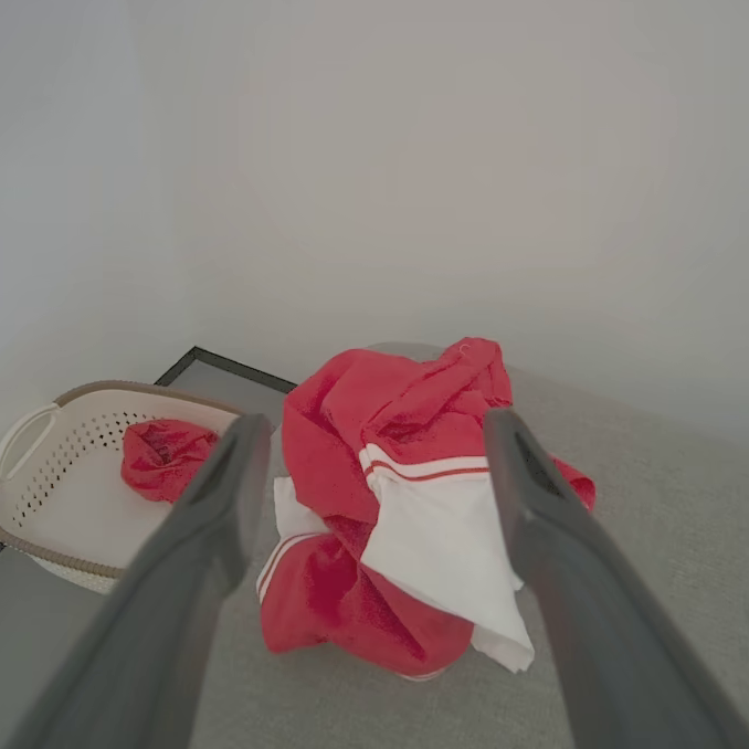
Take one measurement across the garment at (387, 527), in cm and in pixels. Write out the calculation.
True size: about 20.1 cm
Opposite edges: (372, 352), (400, 673)
Size in pixels = sqrt((400 - 372)^2 + (673 - 352)^2) = 322 px
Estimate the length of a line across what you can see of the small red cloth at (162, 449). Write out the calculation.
True size: about 10.6 cm
Opposite edges: (134, 489), (183, 421)
Size in pixels = sqrt((183 - 134)^2 + (489 - 421)^2) = 84 px
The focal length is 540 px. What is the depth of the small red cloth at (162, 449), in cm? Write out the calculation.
Distance from the camera = focal length * true size / size in pixels = 540 * 10.6 / 84 = 68.1 cm
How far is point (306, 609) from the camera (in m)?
0.29
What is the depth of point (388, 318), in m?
0.74
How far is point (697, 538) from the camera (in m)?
0.37
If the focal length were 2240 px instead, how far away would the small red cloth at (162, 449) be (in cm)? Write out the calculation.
Distance from the camera = focal length * true size / size in pixels = 2240 * 10.6 / 84 = 282.7 cm
